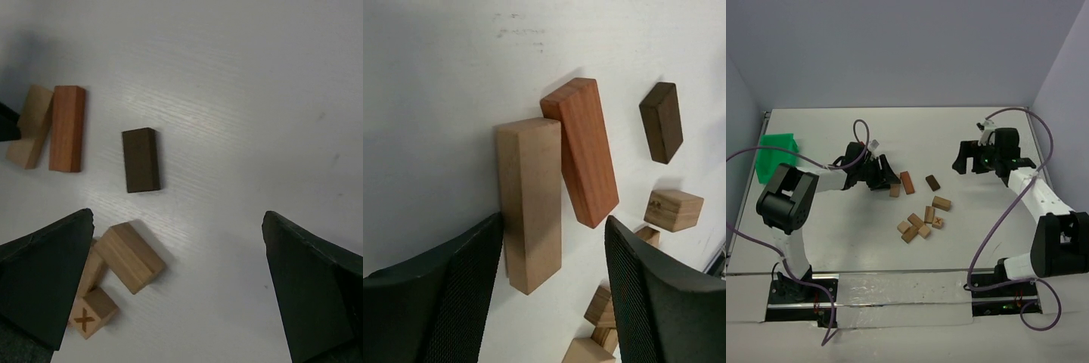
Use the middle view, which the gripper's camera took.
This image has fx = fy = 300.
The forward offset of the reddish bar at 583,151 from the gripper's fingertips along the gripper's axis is 1.4 in.
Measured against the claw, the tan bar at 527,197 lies left.
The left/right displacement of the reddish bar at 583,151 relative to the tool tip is 0.6 in right.
